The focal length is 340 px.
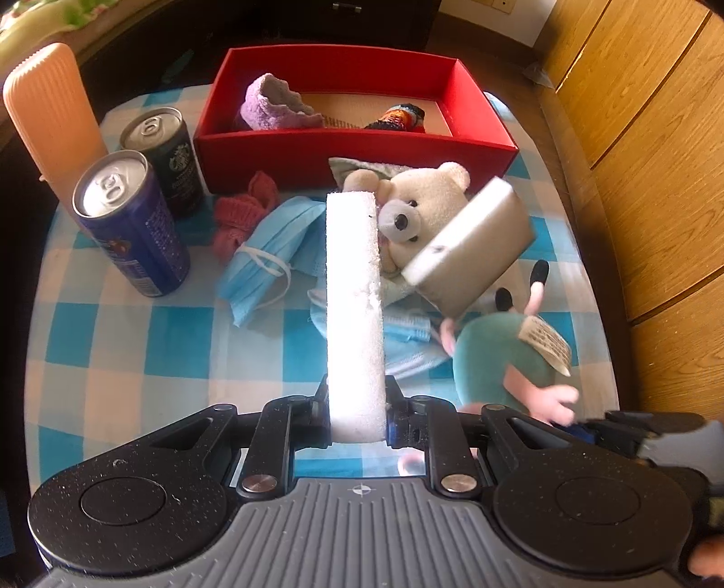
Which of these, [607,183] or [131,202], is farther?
[607,183]

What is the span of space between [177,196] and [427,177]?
0.651ft

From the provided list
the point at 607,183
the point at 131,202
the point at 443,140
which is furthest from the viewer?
the point at 607,183

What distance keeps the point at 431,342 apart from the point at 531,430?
168 mm

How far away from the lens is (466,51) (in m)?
1.005

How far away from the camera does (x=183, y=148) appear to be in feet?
0.682

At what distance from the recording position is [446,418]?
3.44 inches

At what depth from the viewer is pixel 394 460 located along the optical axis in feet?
0.735

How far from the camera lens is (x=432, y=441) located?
0.077 meters

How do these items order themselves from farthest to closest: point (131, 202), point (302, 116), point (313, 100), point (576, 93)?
point (576, 93) → point (313, 100) → point (302, 116) → point (131, 202)

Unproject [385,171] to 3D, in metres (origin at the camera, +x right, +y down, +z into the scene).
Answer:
(0.020, -0.109, 0.260)

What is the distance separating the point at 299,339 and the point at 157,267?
4.59 inches

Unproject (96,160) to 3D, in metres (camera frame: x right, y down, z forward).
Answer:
(-0.199, -0.109, 0.177)

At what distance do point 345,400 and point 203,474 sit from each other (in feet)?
0.183

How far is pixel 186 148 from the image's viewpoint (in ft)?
0.700

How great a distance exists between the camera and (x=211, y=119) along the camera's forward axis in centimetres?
24.0

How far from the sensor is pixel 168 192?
22.6cm

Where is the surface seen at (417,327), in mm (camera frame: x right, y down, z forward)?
(40, 16, 240)

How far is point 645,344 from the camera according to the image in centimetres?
42.5

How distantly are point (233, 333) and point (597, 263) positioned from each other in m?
0.719

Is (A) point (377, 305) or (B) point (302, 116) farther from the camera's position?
(B) point (302, 116)

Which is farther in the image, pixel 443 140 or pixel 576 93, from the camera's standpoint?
pixel 576 93

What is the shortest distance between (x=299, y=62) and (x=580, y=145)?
0.773 meters
